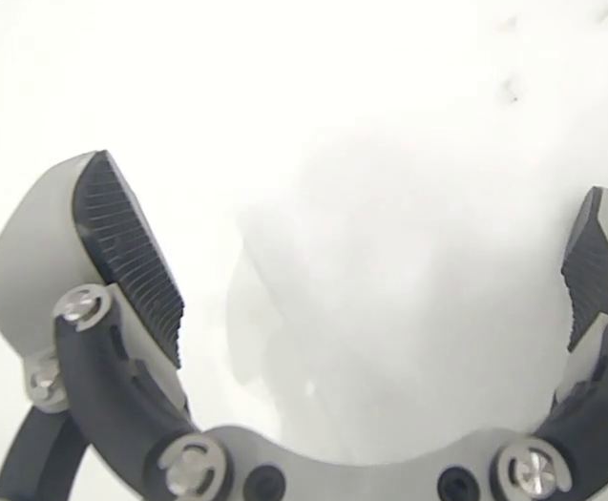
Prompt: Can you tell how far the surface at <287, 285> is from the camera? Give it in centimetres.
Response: roughly 15.2 centimetres

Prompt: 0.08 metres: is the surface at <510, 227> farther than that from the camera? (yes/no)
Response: yes

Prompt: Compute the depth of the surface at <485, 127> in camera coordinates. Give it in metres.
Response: roughly 0.126 metres

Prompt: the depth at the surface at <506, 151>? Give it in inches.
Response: roughly 4.8 inches

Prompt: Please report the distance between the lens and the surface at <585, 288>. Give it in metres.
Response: roughly 0.099 metres

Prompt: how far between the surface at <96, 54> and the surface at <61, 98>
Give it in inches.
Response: roughly 1.0 inches

